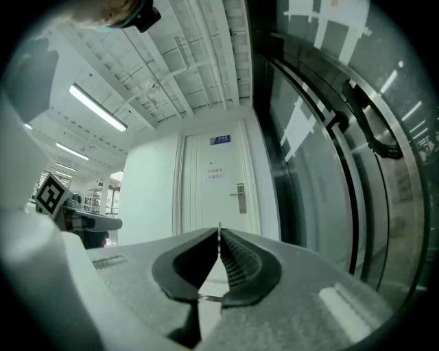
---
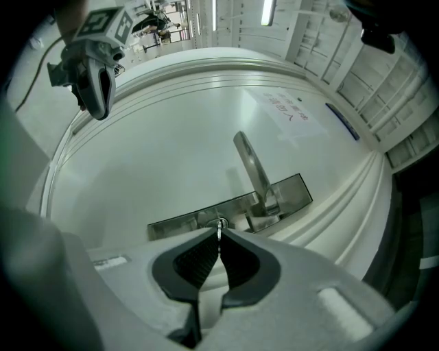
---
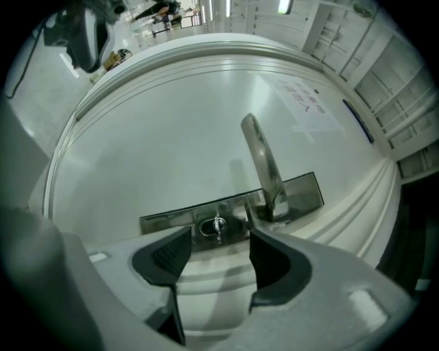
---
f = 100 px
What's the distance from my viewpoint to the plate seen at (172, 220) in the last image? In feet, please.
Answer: 0.5 ft
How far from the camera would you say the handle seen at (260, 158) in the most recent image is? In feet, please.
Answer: 0.4 ft
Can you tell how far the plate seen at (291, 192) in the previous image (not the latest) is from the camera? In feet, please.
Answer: 0.6 ft
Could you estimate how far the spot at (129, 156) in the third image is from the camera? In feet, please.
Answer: 0.6 ft
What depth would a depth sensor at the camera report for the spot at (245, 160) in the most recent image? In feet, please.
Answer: 0.6 ft
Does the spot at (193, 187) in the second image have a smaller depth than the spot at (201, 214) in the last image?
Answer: No
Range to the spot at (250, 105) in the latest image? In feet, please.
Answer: 0.7 ft
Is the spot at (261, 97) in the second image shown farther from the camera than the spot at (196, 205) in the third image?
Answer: Yes
